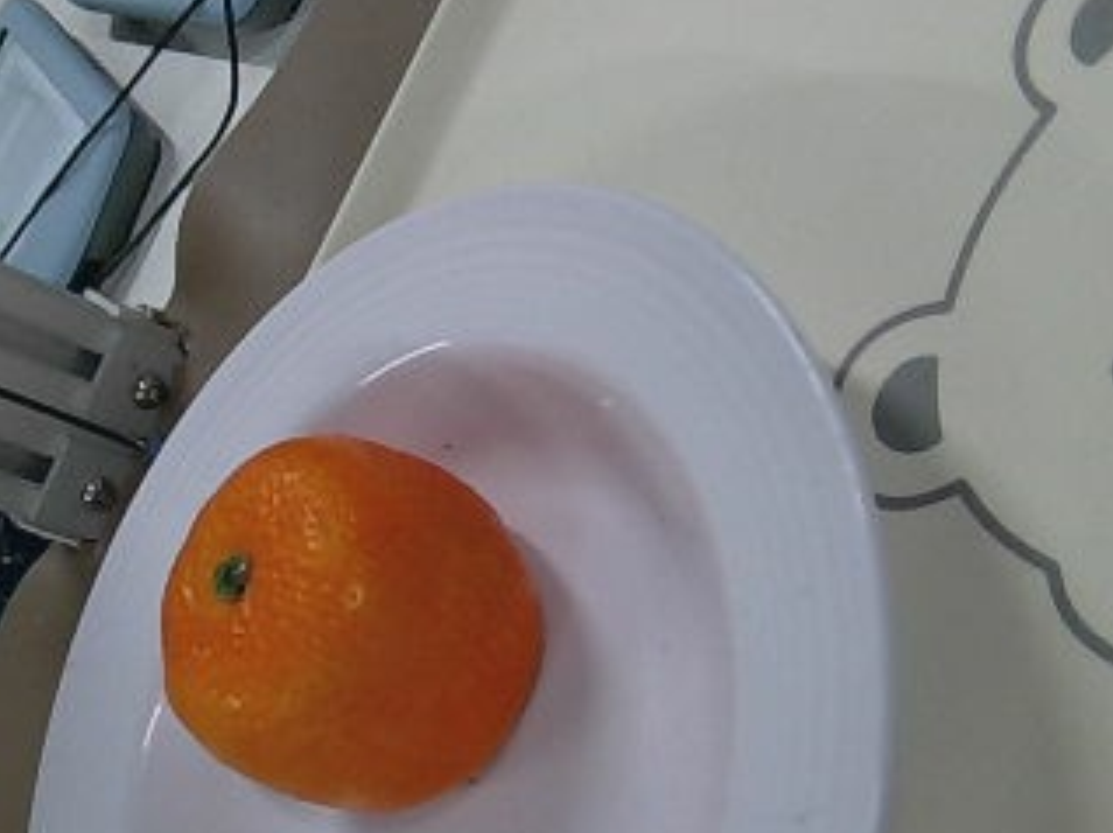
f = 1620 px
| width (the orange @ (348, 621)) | 7.2 centimetres |
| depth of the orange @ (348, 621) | 28.8 centimetres |
